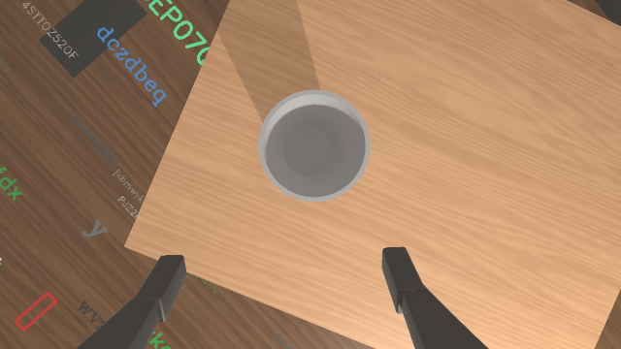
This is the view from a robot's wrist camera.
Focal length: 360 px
What distance separates the cup @ column 313, row 145 from the camera?
(A) 0.095 m
(B) 0.577 m
(C) 0.316 m
(D) 0.174 m
-> (C)
Give me the direct distance from the cup @ column 313, row 145 to pixel column 567, row 183.
(A) 0.126 m
(B) 0.238 m
(C) 0.449 m
-> (B)
I want to know how far pixel column 42, row 11 is from pixel column 141, row 44.
(A) 0.086 m
(B) 0.050 m
-> (A)
Is pixel column 461, row 41 out past 0.1 m from the camera?
(A) Yes
(B) No
-> (A)
how far is it pixel column 292, row 26 to pixel column 34, row 74
(A) 0.225 m
(B) 0.108 m
-> (A)
Tell me if pixel column 567, row 183 is beyond 0.7 m from the camera.
(A) Yes
(B) No
-> (B)
From this vantage point, how far off is pixel column 292, row 26?
(A) 0.316 m
(B) 0.133 m
(C) 0.488 m
(D) 0.205 m
-> (A)
Pixel column 34, row 74 — depth?
(A) 0.307 m
(B) 0.216 m
-> (A)
